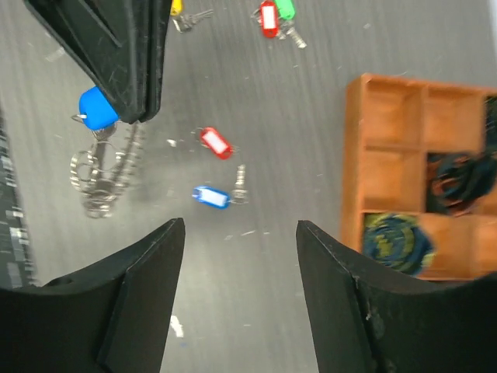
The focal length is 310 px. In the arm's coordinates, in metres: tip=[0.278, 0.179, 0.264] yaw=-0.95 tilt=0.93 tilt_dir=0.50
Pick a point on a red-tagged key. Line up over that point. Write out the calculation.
Red-tagged key: pixel (215, 143)
Spot straight below the gripper: (210, 212)
Gap right in the image ≈ 0.005 m
Gap up in the image ≈ 0.088 m
Image right, in the arm's axes = (cos(yaw), sin(yaw)) = (cos(-0.95), sin(-0.95)) = (0.582, -0.813)
Image up, in the arm's axes = (-sin(yaw), cos(yaw)) = (0.813, 0.582)
Move = gap right · image right + gap up · image up = 0.005 · (0.582, -0.813) + 0.088 · (0.813, 0.582) = (0.074, 0.047) m
New position = tip + move = (0.278, 0.179) + (0.074, 0.047) = (0.352, 0.226) m
Distance to move = √(0.074² + 0.047²) = 0.088 m
Lined up before moving (within 0.02 m)? 0.088 ≥ 0.02, so no
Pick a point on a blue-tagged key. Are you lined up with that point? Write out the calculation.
Blue-tagged key: pixel (96, 109)
Spot straight below the gripper: (210, 212)
Gap right in the image ≈ -0.076 m
Gap up in the image ≈ 0.063 m
Image right, in the arm's axes = (cos(yaw), sin(yaw)) = (cos(-0.95), sin(-0.95)) = (0.582, -0.813)
Image up, in the arm's axes = (-sin(yaw), cos(yaw)) = (0.813, 0.582)
Move = gap right · image right + gap up · image up = -0.076 · (0.582, -0.813) + 0.063 · (0.813, 0.582) = (0.007, 0.098) m
New position = tip + move = (0.278, 0.179) + (0.007, 0.098) = (0.285, 0.277) m
Distance to move = √(0.007² + 0.098²) = 0.098 m
Lined up (within 0.02 m)? 0.098 ≥ 0.02, so no
